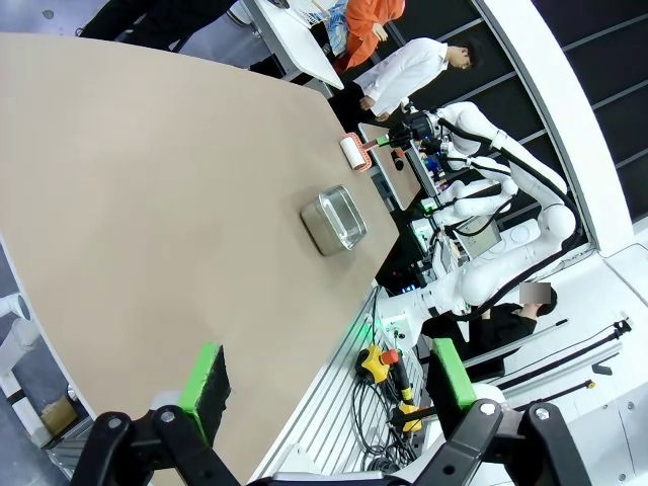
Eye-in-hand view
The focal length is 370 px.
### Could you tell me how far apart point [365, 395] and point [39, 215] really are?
84.4 cm

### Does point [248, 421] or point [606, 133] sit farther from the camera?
Point [606, 133]

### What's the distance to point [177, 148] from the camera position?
48.0 cm

